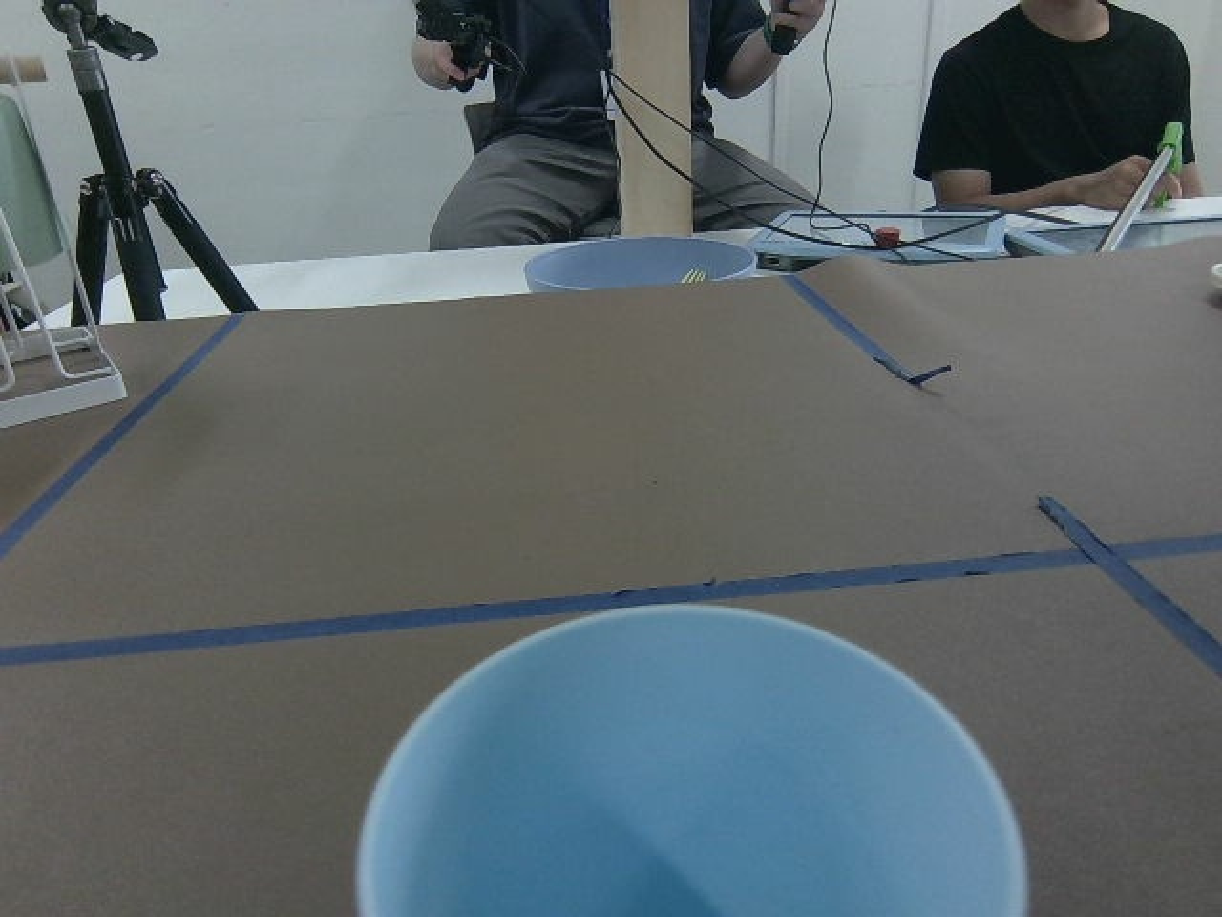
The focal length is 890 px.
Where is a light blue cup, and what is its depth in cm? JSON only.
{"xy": [663, 759], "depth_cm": 14.6}
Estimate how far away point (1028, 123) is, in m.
1.527
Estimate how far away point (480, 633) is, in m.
0.283
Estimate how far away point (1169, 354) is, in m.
0.475
